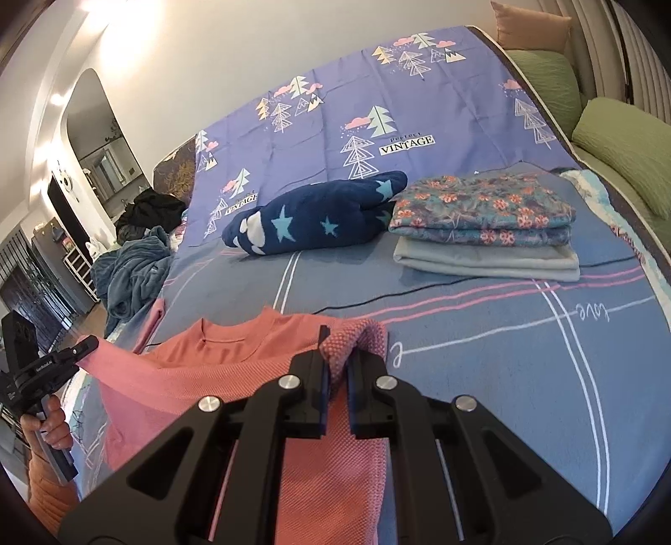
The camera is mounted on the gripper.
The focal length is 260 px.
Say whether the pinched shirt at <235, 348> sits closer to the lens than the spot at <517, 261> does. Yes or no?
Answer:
No
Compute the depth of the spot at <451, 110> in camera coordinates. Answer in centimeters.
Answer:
65.5
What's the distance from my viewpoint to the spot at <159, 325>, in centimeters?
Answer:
42.2
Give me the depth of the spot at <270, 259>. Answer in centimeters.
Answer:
44.7
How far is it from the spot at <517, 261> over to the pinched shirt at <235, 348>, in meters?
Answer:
0.333
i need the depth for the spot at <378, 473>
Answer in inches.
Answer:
4.1
